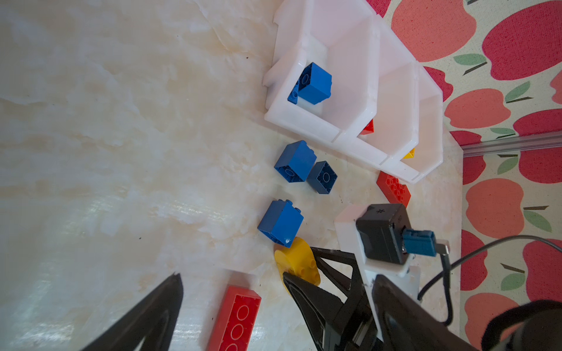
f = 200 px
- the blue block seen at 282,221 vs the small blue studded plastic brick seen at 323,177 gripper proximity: the blue block
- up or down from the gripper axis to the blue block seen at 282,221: down
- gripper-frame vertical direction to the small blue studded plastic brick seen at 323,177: down
